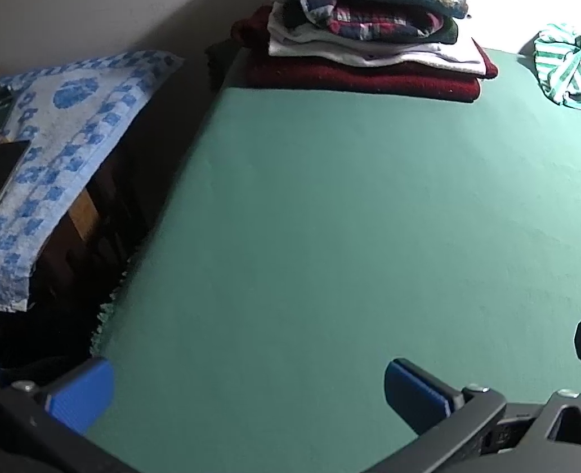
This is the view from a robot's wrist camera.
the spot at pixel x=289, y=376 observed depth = 233 millimetres
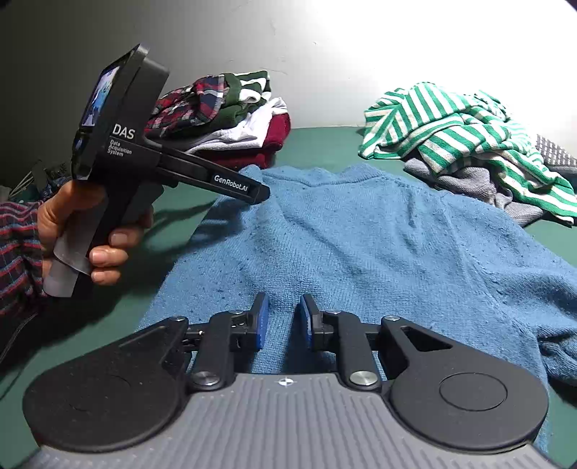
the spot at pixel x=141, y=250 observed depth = 262 millimetres
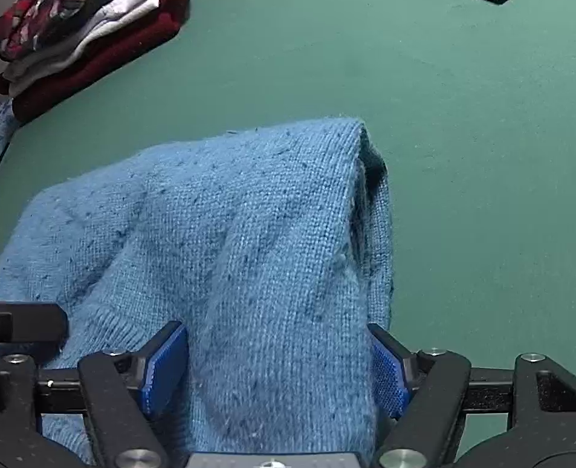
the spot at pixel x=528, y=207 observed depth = 173 millimetres
